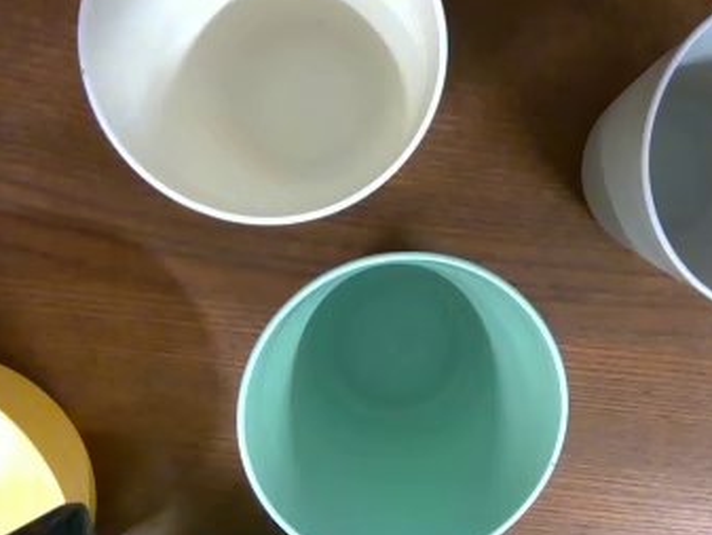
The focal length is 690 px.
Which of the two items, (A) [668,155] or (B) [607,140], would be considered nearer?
(B) [607,140]

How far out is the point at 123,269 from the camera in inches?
9.61

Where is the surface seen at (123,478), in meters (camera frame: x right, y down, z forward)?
(-0.082, 0.075, 0.252)

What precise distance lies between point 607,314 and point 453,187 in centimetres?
7.2

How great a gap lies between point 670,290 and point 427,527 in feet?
0.418

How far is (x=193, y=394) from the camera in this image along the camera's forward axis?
24.7 cm

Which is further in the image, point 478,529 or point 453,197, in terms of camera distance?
point 453,197

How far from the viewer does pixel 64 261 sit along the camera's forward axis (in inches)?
9.63

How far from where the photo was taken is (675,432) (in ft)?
0.791

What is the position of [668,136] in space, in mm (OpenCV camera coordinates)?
(108, -45, 227)

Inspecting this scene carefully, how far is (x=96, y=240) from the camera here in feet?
0.799

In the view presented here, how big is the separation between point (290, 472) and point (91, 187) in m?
0.124

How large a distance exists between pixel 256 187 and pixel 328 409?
76 millimetres

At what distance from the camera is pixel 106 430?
0.821 ft

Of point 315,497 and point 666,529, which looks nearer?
point 315,497

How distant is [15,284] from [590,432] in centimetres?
20.8

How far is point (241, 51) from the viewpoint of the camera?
0.749ft

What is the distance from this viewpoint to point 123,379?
0.248 m

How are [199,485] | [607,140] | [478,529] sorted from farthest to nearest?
[199,485]
[607,140]
[478,529]

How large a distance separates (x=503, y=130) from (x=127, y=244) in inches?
5.26

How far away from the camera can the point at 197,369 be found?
24.6cm

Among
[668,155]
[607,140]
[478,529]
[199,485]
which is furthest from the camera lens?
[199,485]

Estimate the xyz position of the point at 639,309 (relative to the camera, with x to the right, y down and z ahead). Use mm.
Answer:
(102, 15, 237)
